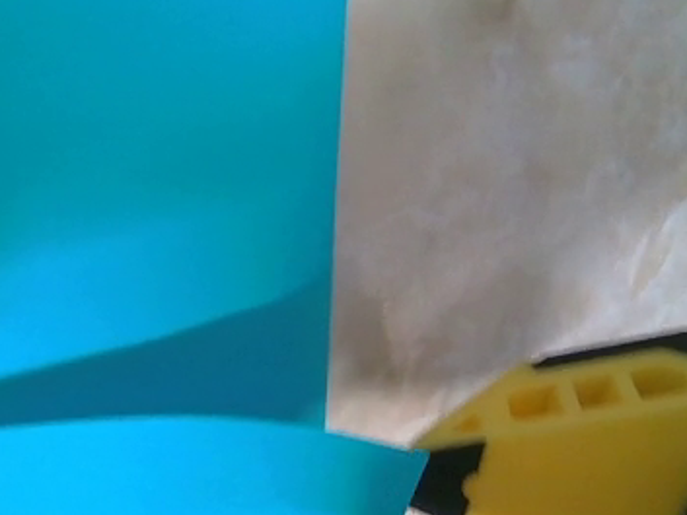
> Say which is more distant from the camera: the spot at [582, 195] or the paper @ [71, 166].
the spot at [582, 195]
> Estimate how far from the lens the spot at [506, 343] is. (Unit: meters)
about 0.220 m
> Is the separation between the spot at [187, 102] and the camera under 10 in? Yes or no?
yes
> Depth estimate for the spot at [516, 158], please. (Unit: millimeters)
about 209 mm
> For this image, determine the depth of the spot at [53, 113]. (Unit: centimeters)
about 12.1 cm
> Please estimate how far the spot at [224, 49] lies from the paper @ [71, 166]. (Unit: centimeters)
about 3.7 cm
